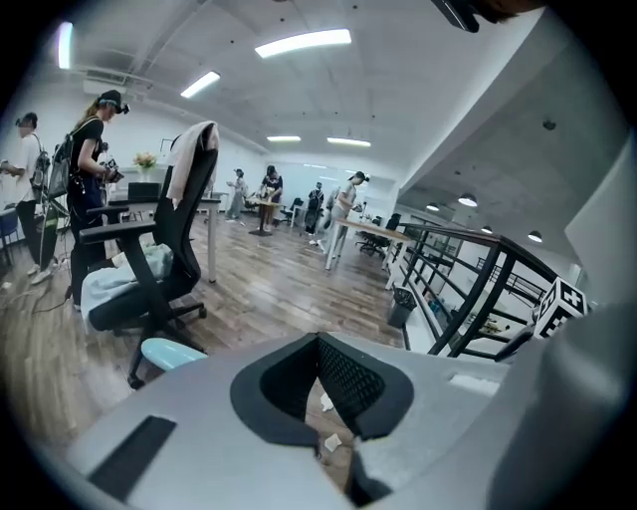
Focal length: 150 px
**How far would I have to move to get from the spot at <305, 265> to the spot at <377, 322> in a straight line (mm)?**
approx 1246 millimeters

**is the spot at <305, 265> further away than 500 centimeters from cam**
No.

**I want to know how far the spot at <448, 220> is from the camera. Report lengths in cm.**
Roughly 542.3 centimeters.

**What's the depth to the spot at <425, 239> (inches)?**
About 67.3 inches from the camera.

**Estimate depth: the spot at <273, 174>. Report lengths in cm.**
The spot at <273, 174> sits about 311.5 centimeters away.

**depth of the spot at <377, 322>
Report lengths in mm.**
Maybe 1283 millimeters.

